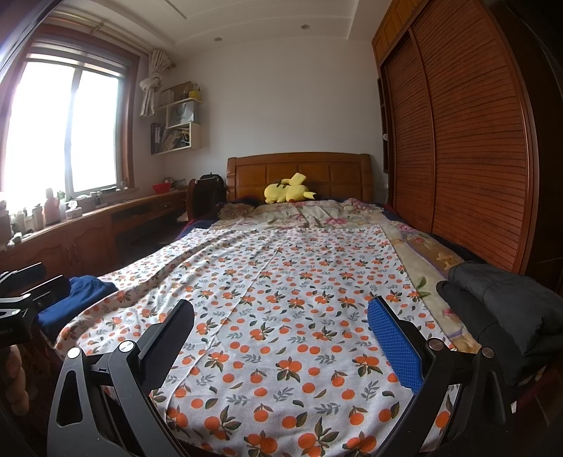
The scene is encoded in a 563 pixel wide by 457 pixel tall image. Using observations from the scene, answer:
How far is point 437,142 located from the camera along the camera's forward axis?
863 mm

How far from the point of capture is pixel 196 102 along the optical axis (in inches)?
75.15

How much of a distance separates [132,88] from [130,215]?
145.0cm

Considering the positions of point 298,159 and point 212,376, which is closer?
point 212,376

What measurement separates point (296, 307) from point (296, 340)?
0.149 m

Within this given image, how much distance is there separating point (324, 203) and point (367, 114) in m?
1.168

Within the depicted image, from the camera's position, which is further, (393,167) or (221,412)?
(393,167)

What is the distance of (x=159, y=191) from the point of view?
80.17 inches

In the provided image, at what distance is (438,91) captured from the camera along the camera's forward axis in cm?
70.0

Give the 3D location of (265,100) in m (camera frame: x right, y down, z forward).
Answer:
(-0.171, -1.494, 1.978)

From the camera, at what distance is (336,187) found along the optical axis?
2046mm

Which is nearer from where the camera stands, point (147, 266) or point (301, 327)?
point (301, 327)

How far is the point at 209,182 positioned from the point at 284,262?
47.18 inches

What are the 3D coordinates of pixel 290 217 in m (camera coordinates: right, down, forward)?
(0.065, -0.168, 1.649)

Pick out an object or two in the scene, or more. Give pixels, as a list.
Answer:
- dark garment (499, 306)

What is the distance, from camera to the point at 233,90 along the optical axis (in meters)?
1.963

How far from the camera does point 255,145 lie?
2.140 meters

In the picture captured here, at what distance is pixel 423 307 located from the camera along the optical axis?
45.3 centimetres
